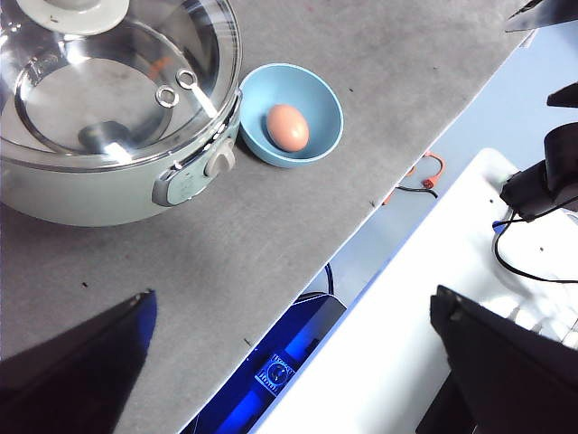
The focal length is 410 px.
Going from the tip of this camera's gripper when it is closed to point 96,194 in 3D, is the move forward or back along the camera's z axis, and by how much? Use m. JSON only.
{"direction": "forward", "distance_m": 0.183}

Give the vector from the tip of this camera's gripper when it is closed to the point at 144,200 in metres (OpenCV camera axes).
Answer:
(-0.128, -0.041, 0.215)

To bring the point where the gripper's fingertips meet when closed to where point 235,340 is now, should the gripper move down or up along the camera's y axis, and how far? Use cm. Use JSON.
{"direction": "down", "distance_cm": 9.2}

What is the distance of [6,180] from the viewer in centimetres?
29.2

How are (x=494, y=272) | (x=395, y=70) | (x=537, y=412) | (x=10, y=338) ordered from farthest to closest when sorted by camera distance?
1. (x=395, y=70)
2. (x=494, y=272)
3. (x=10, y=338)
4. (x=537, y=412)

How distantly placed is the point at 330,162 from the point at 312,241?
10.7 cm

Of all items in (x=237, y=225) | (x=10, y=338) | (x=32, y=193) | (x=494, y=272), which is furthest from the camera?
(x=494, y=272)

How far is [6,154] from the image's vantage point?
26.9cm

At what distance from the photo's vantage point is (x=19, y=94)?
0.360m

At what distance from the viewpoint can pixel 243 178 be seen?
0.460 meters

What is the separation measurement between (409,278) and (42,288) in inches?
15.63

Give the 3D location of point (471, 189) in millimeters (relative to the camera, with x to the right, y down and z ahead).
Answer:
(257, -41, 600)

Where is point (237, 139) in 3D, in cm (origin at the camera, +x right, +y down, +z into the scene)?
(-6.7, -9.0, 47.2)

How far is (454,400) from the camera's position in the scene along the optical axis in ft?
1.446

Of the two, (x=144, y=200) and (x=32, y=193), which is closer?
(x=32, y=193)

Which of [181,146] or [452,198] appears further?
[452,198]

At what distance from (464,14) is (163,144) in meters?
0.589

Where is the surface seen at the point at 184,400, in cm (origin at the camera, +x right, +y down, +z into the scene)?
(-9.9, 16.2, 36.7)

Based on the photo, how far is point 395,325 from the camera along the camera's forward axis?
1.583 feet

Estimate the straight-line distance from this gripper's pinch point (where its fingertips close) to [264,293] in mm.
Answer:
293

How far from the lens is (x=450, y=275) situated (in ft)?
1.715

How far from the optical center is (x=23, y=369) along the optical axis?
0.083 meters

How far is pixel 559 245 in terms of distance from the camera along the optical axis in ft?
1.889

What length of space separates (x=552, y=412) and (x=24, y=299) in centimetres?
39.9

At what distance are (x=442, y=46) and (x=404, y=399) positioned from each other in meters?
0.503

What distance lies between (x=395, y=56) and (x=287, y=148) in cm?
24.7

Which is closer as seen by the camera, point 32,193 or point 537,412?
point 537,412
